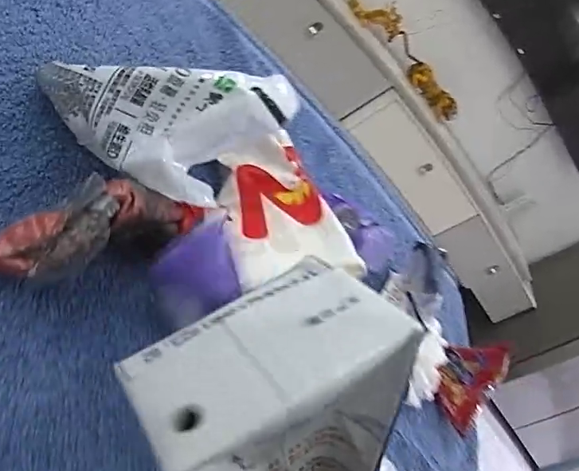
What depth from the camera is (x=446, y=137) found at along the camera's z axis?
5.611ft

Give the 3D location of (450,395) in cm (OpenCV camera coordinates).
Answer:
(13.1, 12.2, 36.1)

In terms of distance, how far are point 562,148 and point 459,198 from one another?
0.579 m

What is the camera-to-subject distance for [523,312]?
79.95 inches

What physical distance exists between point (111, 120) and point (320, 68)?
1.477 meters

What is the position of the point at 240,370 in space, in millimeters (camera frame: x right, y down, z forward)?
(-10, 28, 100)

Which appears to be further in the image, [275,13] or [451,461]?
[275,13]

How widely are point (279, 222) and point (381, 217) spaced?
242 mm

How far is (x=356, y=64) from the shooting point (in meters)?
1.521

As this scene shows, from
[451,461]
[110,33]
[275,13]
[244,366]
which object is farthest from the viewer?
[275,13]

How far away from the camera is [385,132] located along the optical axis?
1.658 meters

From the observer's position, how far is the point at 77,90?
0.171m

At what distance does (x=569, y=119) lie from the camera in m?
1.696

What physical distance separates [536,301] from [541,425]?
1.942ft

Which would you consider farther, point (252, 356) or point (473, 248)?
point (473, 248)

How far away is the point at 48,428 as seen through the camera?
5.22 inches

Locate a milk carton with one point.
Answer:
(265, 382)

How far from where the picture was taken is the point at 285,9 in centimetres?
142.7
